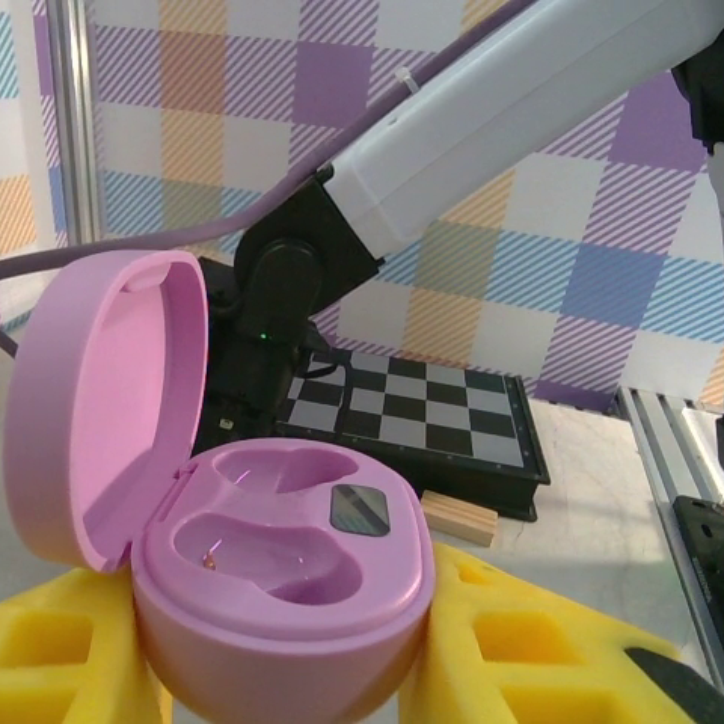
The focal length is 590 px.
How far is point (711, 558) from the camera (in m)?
0.449
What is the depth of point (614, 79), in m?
0.256
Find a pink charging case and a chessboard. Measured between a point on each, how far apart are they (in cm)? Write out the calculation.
Pink charging case: pixel (288, 579), depth ≈ 7.4 cm
Chessboard: pixel (424, 415), depth ≈ 54.3 cm
Offset in the image plane ≈ 13.3 cm
Depth offset = 54.3 - 7.4 = 46.9 cm
Total distance = √(offset in the image plane² + depth offset²) = √(13.3² + 46.9²) = 48.7 cm
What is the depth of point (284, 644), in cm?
6.0
